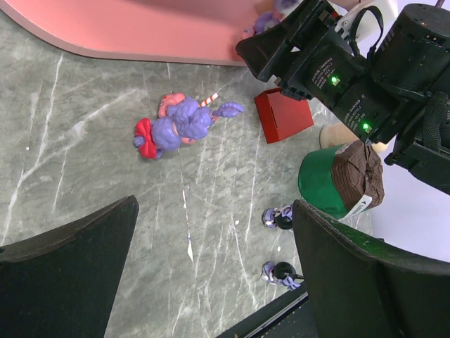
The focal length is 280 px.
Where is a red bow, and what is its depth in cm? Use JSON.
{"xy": [148, 149], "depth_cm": 29.3}
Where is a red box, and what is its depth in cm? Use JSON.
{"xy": [285, 116], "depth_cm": 46.6}
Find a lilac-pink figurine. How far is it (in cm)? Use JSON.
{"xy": [183, 122], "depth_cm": 26.9}
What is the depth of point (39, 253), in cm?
7.4
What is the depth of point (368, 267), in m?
0.068
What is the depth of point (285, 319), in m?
0.441
